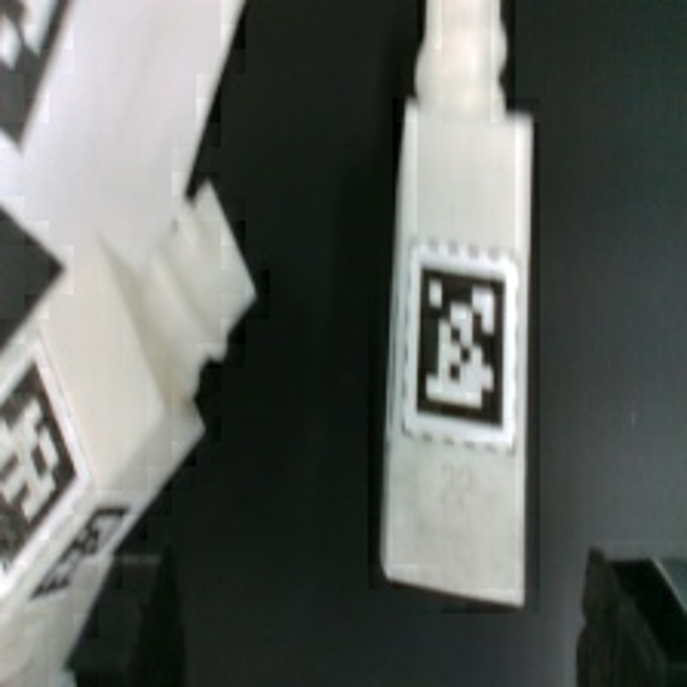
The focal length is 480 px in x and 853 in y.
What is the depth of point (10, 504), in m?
0.11
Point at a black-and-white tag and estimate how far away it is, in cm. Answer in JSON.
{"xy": [461, 341], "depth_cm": 11.3}
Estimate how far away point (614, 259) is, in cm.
14.5
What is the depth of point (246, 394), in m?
0.14
